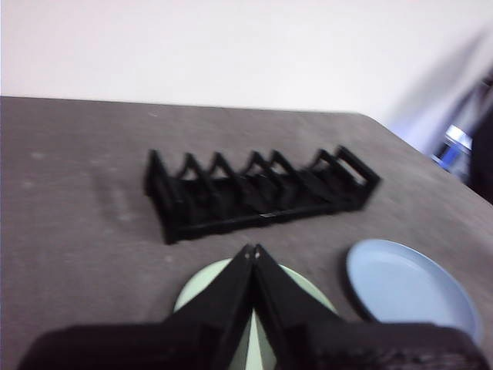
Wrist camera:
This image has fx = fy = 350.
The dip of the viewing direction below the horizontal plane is 34 deg.
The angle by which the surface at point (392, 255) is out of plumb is 56 deg.
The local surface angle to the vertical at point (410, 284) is 90 deg.
